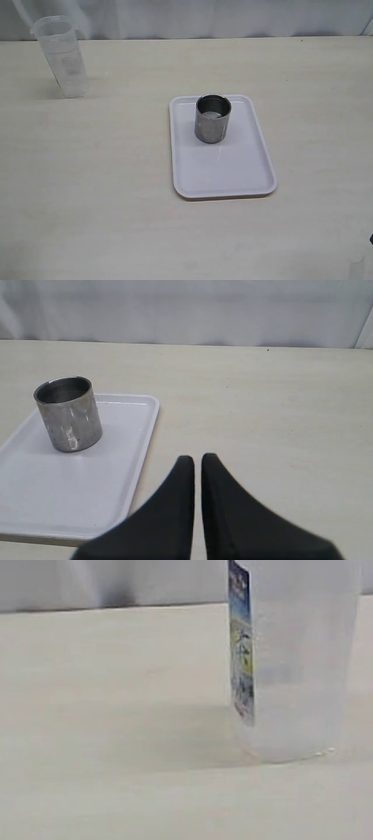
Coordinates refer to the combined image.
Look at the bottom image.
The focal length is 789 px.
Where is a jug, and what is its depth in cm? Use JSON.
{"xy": [295, 592], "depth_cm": 41.5}
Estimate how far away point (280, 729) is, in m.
0.465
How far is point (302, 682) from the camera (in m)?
0.448
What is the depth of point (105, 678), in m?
0.577
